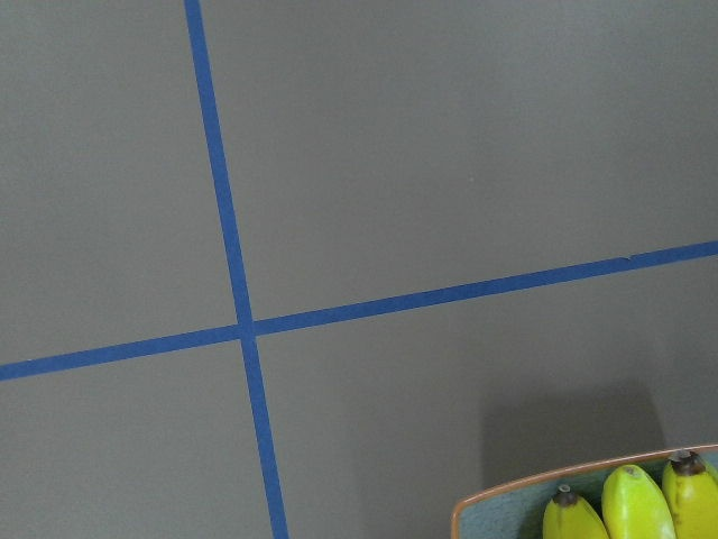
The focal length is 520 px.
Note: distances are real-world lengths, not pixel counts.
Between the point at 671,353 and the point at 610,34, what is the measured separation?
230mm

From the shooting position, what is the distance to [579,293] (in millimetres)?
364

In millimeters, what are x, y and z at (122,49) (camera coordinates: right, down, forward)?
(-158, -148, 348)

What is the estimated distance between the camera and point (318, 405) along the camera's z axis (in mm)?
352

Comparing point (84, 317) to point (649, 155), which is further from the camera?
point (649, 155)

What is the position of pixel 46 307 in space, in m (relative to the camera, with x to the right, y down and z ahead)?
(-0.206, 0.023, 0.343)

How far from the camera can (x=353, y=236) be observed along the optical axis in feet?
1.166

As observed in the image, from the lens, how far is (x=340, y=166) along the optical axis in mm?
355

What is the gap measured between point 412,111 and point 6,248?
0.939 feet

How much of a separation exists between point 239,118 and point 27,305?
0.614 ft

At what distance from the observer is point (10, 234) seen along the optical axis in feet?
1.123

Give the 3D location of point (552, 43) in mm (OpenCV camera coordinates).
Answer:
(136, -161, 366)

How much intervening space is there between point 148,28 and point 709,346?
44.7cm

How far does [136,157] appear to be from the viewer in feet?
1.140

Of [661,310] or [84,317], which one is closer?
[84,317]

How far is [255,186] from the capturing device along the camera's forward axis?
0.352 metres

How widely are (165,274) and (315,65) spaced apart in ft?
0.571

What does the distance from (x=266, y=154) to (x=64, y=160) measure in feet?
0.437

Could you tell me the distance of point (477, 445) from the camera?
1.173 ft

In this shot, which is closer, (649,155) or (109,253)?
(109,253)

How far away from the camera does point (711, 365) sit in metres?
0.369
